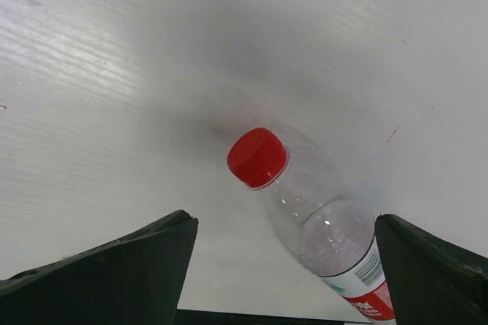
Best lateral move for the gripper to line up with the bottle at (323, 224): right.
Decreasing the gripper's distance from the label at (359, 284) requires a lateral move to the right.
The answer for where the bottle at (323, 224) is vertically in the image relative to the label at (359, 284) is up.
